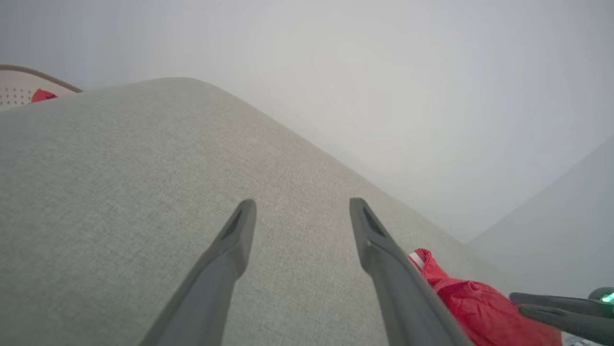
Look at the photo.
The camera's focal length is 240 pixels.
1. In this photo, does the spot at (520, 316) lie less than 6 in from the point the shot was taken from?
no
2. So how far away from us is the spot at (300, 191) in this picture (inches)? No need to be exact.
13 in
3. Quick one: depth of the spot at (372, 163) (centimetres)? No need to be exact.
73 cm
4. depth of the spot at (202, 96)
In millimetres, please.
412 mm
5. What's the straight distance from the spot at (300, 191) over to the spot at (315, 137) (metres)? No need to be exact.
0.42 m
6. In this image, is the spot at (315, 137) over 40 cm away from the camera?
yes
